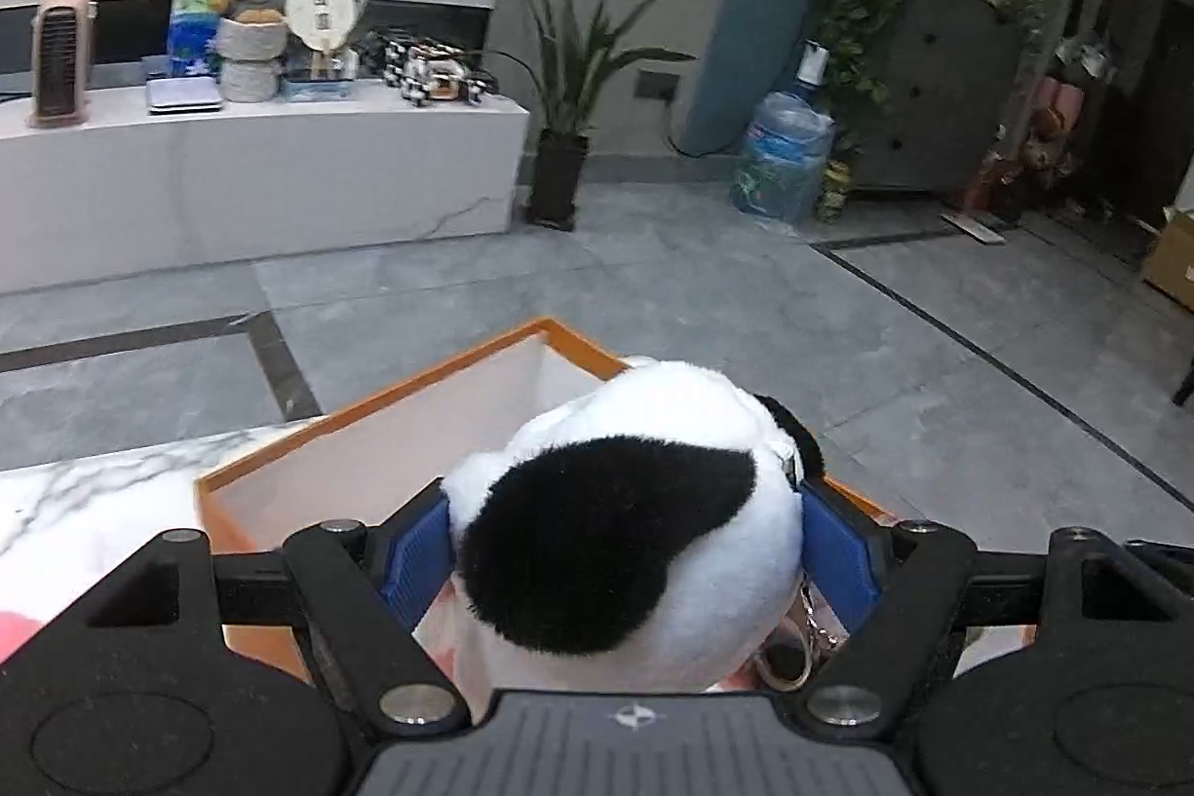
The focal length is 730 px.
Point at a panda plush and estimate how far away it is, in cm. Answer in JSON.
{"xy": [627, 546], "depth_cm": 11.3}
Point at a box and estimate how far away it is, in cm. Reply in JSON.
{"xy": [1190, 264], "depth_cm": 308.6}
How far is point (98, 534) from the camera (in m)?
0.299
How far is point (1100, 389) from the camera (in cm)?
187.4
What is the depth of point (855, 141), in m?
2.369
